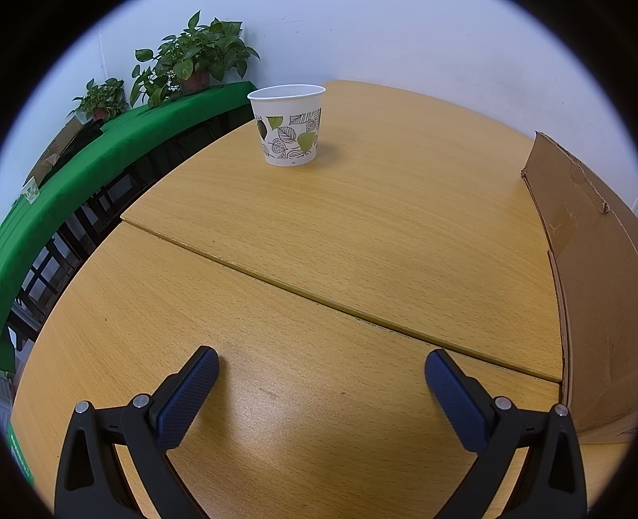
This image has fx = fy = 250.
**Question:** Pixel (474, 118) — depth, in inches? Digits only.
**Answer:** 16.5

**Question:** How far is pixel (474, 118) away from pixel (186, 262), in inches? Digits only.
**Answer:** 26.1

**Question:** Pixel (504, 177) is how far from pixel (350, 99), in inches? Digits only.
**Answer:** 13.1

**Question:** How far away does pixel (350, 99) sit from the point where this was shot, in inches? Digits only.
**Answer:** 15.4

